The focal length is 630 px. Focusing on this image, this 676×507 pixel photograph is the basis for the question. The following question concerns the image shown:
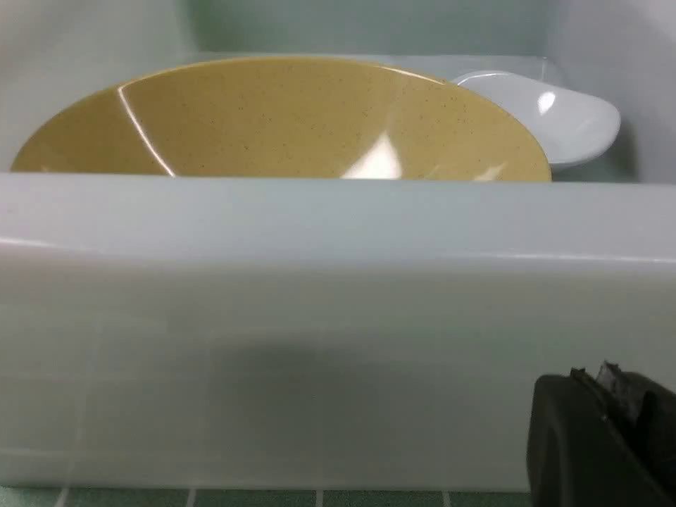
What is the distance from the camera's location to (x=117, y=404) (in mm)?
182

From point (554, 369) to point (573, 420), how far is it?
60 millimetres

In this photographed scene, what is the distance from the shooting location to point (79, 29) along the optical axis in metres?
0.364

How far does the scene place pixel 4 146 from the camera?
0.285m

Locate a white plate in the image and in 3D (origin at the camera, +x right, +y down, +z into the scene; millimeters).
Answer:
(557, 116), at (154, -96, 446)

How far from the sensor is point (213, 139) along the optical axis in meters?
0.336

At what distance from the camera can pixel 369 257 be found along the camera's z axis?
12.6cm

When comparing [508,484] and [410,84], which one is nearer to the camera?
[508,484]

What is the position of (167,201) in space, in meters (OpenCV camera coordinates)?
(-0.036, -0.011, 0.136)

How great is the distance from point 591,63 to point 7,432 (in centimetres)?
47.4

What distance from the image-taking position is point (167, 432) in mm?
196

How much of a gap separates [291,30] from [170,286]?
503mm

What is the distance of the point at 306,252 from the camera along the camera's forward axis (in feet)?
0.417

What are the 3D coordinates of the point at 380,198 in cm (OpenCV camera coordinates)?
(0.9, -1.2, 13.6)

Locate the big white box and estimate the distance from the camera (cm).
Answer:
[331, 302], 13.6 cm

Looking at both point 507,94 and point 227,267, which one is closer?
point 227,267

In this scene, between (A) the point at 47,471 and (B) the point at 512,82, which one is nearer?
(A) the point at 47,471

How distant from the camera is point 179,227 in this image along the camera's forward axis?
132mm

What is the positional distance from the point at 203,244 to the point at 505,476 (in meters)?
0.145
